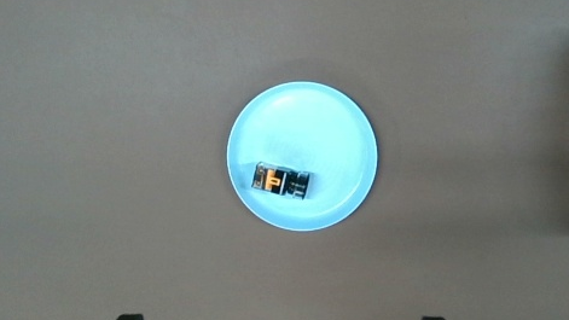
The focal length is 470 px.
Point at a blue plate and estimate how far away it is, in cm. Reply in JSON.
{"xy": [301, 124], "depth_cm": 59.0}
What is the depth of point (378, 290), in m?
0.618
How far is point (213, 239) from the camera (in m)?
0.618
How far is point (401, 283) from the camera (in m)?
0.615
